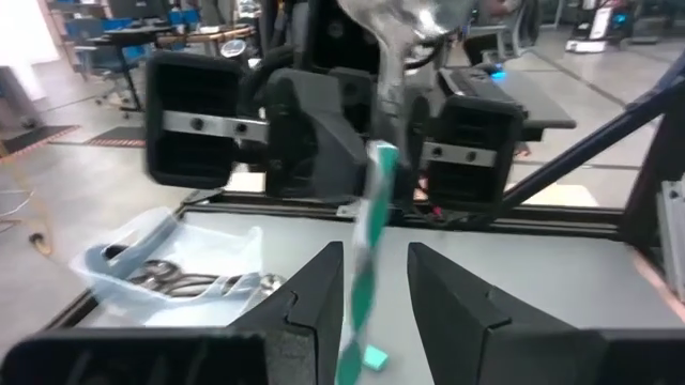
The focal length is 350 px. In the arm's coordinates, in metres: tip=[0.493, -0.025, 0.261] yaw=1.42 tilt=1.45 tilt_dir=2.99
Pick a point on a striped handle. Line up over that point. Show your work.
Striped handle: at (371, 217)
Going straight down, the gripper lands at: (377, 255)
Offset right in the picture ≈ -0.002 m
Offset up in the picture ≈ -0.001 m
Picture right, in the arm's axes = (cos(yaw), sin(yaw)) = (cos(1.42), sin(1.42)) = (0.150, 0.989)
Picture up, in the arm's axes = (-sin(yaw), cos(yaw)) = (-0.989, 0.150)
Move = offset right * picture right + offset up * picture up = -0.002 * (0.150, 0.989) + (-0.001) * (-0.989, 0.150) = (0.001, -0.002) m
Goal = tip + move = (0.493, -0.025) + (0.001, -0.002) = (0.494, -0.027) m
Distance to move = sqrt(0.001^2 + (-0.002)^2) = 0.002 m
Lined up before the move (within 0.02 m)? 0.002 < 0.02, so yes
